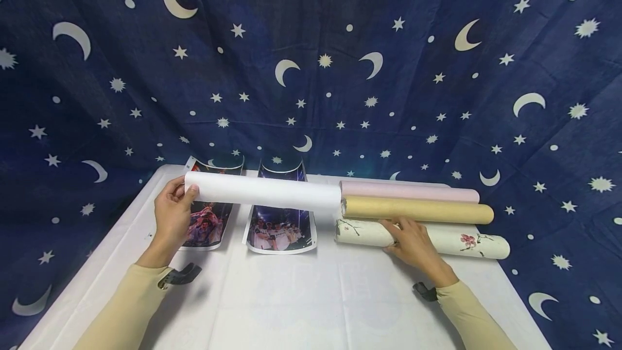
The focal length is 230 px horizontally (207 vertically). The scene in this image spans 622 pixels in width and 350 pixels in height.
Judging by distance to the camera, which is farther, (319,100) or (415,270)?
(319,100)

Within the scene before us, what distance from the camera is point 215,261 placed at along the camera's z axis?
1.765 ft

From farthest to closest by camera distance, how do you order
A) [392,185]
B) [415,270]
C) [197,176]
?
[392,185], [415,270], [197,176]

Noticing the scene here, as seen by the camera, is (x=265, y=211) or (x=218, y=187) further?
(x=265, y=211)

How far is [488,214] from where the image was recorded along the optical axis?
64.2 centimetres

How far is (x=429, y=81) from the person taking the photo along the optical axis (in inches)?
23.26

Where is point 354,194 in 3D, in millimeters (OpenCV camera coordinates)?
(129, 62, 648)

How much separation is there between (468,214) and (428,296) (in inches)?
11.60

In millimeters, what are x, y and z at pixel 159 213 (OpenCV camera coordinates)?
(-267, 76, 405)

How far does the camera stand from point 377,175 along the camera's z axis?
2.647 ft

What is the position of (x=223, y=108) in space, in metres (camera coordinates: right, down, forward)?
(-0.233, -0.201, 0.617)

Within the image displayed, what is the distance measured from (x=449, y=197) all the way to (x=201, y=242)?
69.1 centimetres

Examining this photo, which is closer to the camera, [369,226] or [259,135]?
[369,226]

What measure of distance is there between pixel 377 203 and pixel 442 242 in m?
0.19

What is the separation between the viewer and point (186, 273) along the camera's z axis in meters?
0.40

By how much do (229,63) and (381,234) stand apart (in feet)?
1.92

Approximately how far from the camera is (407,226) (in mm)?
545

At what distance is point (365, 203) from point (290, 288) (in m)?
0.30

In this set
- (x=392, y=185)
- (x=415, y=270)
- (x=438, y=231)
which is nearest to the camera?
(x=415, y=270)

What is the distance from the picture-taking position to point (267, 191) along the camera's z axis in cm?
55.8

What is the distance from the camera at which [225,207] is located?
0.61 metres

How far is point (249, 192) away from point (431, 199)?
1.650ft

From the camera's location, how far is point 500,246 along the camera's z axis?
1.868 feet
